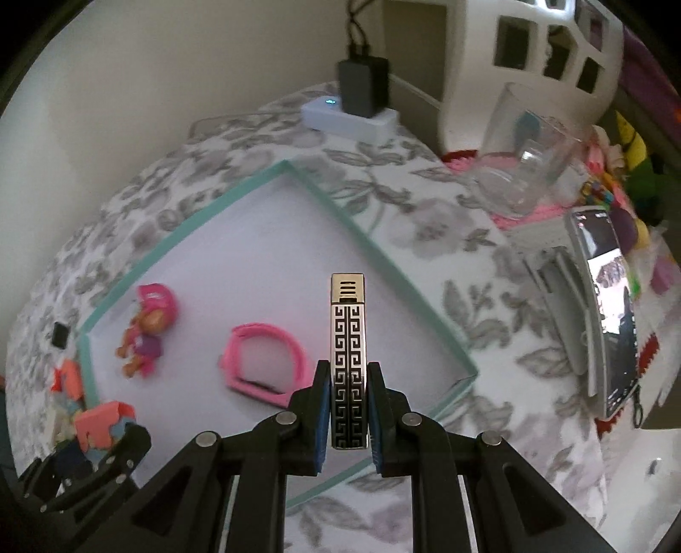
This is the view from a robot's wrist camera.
distance from camera to point 278,238 (centimetres) = 21
3D distance between point 530,442 and point 216,138 (centimetres) = 51
depth of point 342,179 (centimetres) = 23
far object point 345,154 vs point 162,351 = point 345,154
